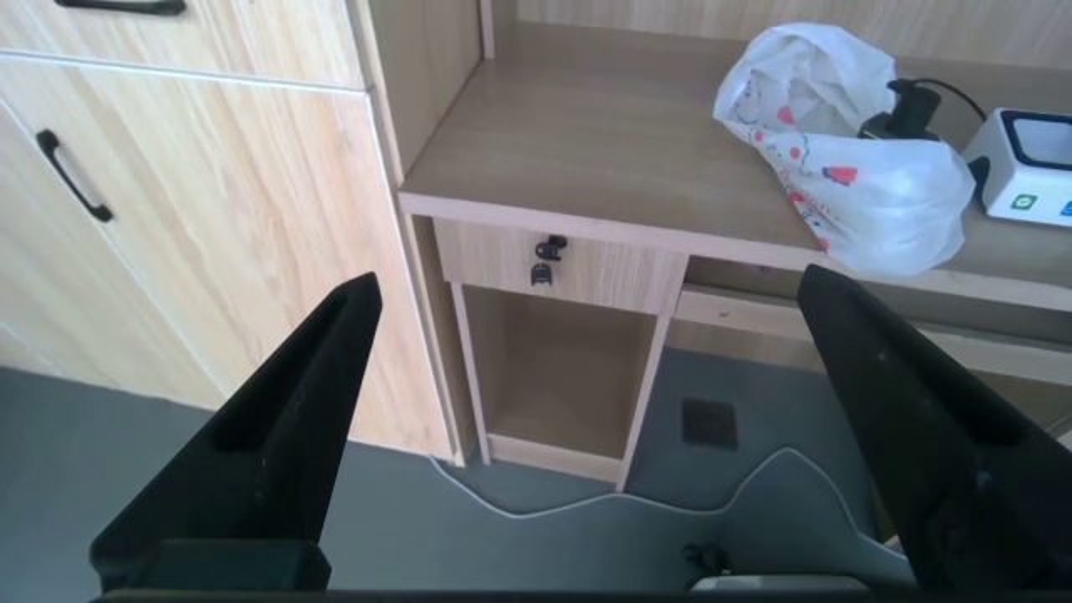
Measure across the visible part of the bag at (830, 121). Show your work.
True span ≈ 31.1 cm
Edge pixels: (759, 35), (945, 259)
Apparent span = sqrt((945 - 759)^2 + (259 - 35)^2) = 291 px
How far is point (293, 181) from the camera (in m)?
0.59
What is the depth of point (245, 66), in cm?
49.8
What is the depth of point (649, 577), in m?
0.97
